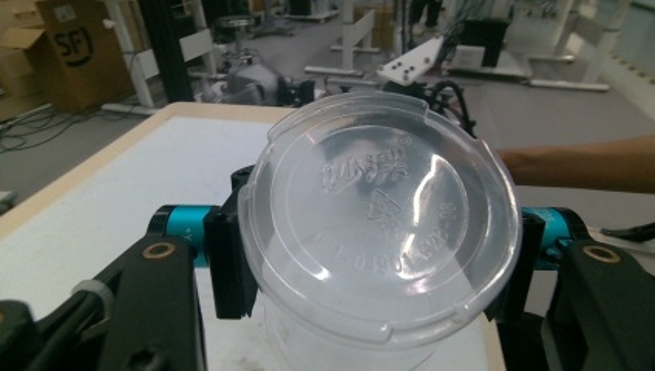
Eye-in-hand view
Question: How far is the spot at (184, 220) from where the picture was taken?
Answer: I'd estimate 8.8 cm.

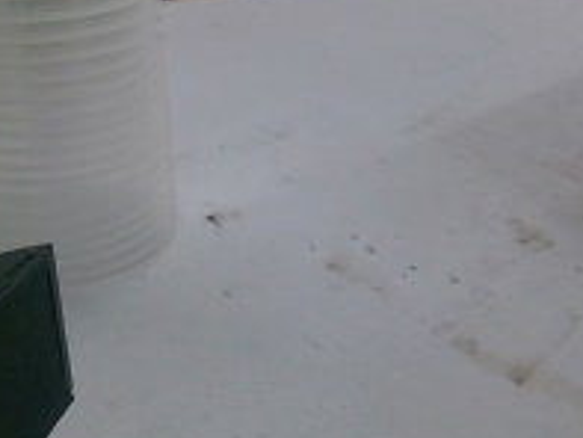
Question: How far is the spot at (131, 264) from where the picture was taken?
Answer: I'd estimate 21.1 cm.

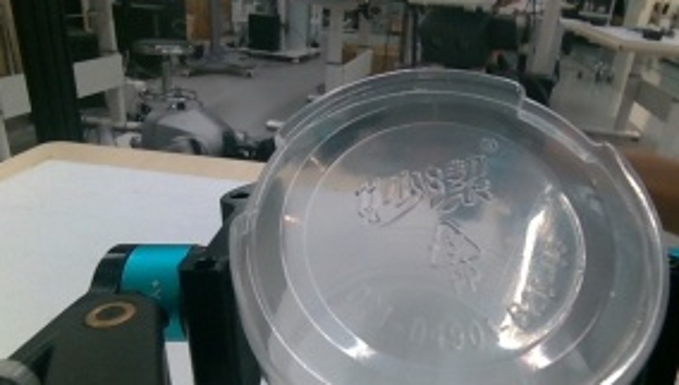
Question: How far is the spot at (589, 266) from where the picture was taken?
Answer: I'd estimate 8.1 cm.

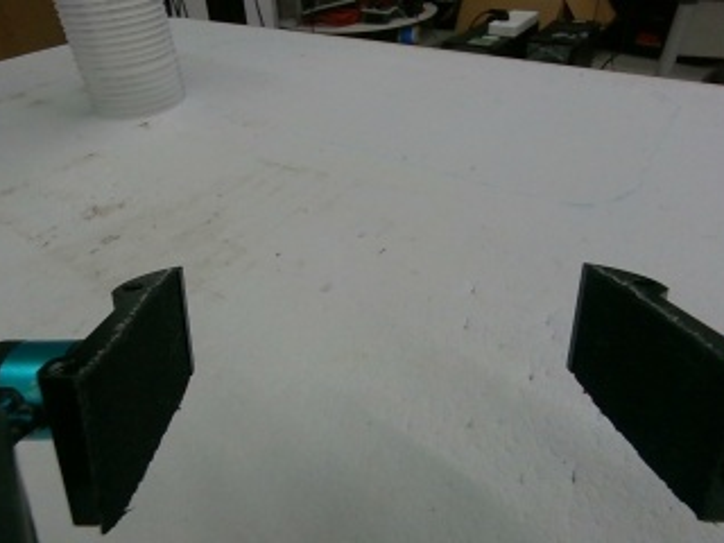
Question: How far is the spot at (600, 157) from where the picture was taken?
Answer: I'd estimate 27.2 cm.

